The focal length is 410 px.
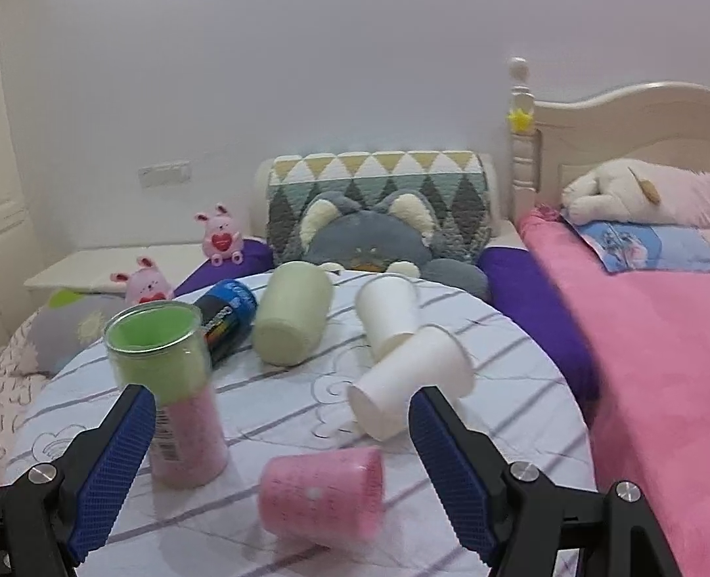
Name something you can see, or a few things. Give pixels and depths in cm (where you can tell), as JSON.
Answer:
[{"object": "pale green cup", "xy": [291, 319], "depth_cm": 38.5}, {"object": "pink bed", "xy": [695, 363]}]

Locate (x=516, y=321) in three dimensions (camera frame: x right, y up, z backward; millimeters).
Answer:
(311, -62, -731)

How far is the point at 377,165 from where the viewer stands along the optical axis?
116.6 cm

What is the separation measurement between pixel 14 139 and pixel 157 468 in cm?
201.4

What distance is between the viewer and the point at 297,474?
8.44 inches

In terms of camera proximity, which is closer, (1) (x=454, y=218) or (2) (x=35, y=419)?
(2) (x=35, y=419)

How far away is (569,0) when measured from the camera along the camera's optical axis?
913 millimetres

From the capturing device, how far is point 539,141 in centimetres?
112.5

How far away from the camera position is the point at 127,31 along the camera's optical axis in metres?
1.11

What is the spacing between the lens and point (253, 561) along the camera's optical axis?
206 millimetres

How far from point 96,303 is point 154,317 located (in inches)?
42.76

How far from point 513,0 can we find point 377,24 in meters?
0.45

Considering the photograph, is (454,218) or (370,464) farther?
(454,218)

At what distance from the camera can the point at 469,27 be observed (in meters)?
1.02

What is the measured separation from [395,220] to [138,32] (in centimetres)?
115.6

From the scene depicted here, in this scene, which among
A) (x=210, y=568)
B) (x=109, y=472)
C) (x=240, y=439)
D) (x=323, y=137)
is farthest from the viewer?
(x=323, y=137)

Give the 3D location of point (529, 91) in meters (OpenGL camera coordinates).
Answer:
(0.561, 0.589, -1.059)

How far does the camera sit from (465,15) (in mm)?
1002
